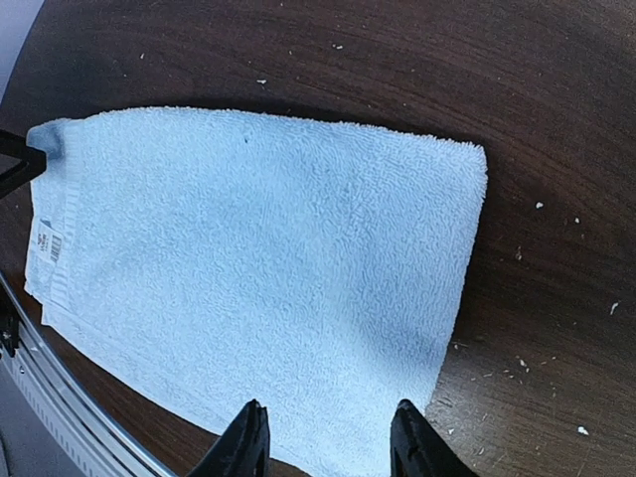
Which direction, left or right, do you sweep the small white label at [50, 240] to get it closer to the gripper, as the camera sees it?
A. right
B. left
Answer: A.
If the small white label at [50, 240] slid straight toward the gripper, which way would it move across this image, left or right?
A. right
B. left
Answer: A.
